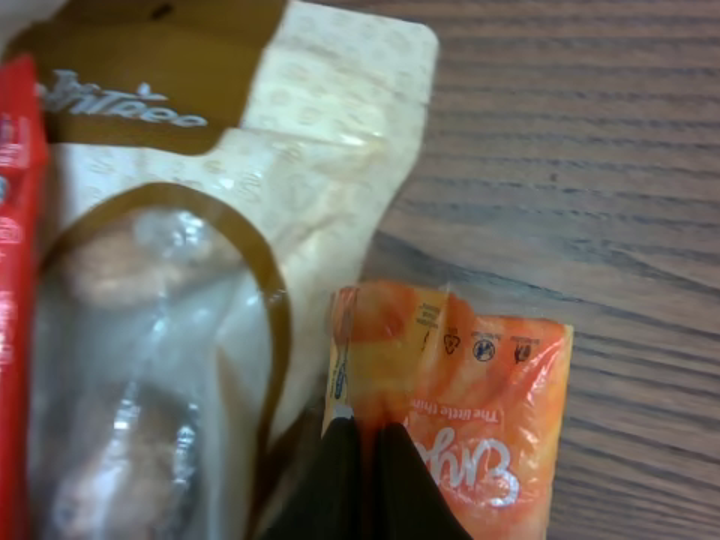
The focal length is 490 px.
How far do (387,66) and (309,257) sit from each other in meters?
0.058

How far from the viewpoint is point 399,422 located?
9.2 centimetres

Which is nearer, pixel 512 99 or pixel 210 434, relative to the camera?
pixel 210 434

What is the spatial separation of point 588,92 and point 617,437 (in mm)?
91

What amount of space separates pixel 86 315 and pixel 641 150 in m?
0.142

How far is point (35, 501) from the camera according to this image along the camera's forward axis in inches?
3.75

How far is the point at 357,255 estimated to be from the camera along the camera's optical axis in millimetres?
124

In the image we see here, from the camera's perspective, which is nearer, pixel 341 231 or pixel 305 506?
pixel 305 506

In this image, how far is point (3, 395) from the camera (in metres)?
0.093

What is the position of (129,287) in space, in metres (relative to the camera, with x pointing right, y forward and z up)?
(-0.050, 0.106, -0.004)

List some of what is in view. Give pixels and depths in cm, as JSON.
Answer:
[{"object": "tan snack bag", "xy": [200, 197], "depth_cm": 10.5}, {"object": "orange packet", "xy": [483, 428], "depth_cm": 9.5}]

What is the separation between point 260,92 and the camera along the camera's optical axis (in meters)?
0.121

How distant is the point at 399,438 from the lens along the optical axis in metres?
0.082

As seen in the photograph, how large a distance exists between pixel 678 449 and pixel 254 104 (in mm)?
134

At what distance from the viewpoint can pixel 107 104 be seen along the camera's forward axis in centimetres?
11.6

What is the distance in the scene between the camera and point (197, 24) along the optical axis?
13.2 centimetres

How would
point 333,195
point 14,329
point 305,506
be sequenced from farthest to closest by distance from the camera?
point 333,195 > point 14,329 > point 305,506

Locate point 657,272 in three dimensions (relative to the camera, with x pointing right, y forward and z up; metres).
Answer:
(0.076, 0.122, -0.001)
